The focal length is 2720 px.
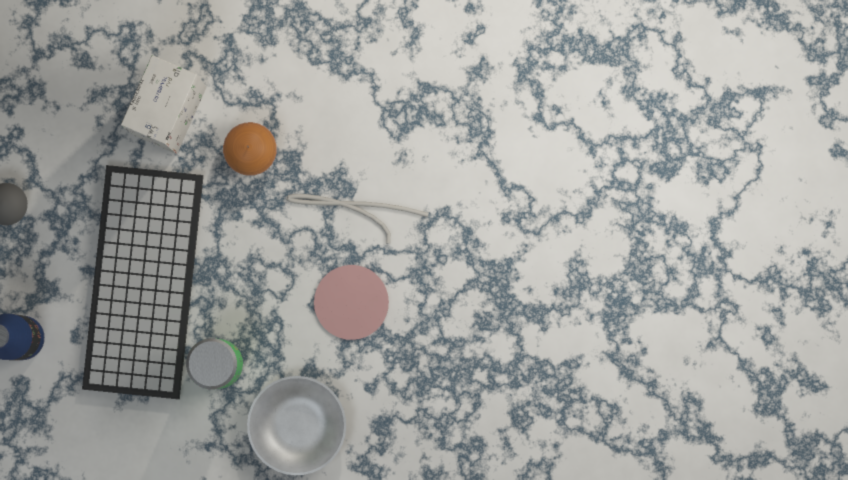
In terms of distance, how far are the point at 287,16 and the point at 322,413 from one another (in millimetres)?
534

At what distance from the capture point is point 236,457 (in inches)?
142.55

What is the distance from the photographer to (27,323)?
3509mm

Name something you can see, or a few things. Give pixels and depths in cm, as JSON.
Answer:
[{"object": "box", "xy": [164, 104], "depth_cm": 348.1}]

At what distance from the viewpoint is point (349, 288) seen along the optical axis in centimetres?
362.7

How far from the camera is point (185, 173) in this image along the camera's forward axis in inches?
142.75

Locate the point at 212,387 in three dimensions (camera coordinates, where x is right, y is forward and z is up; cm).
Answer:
(-27.3, 350.5, -19.0)

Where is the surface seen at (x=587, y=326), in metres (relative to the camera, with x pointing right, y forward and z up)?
(0.218, 3.629, -0.116)

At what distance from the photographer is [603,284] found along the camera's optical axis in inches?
142.96

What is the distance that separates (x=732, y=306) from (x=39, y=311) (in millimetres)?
926

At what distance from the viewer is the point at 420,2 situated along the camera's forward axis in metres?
3.649

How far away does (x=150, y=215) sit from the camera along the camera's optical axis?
142.47 inches

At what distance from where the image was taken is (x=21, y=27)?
11.967 ft

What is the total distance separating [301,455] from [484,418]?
249 millimetres

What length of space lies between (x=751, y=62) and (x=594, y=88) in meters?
0.214
